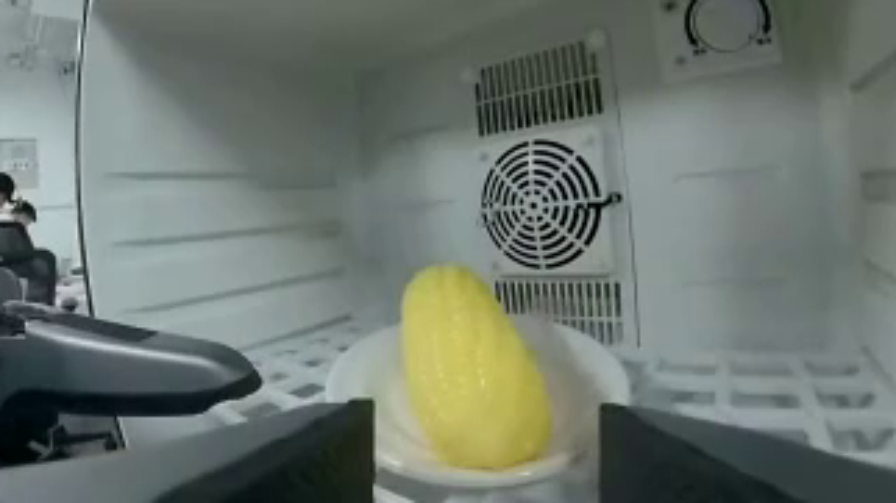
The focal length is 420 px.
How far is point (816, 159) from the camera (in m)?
0.180
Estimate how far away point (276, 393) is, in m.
0.179
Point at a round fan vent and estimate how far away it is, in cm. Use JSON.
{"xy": [544, 201], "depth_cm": 25.7}
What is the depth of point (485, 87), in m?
0.284
